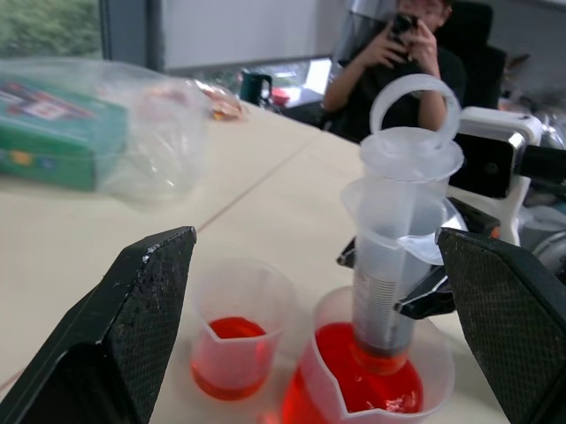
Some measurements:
distance from the surface at <523, 179> to the person at <398, 54>:
36.3 in
the surface at <186, 389> distance from viewpoint:
10.3 in
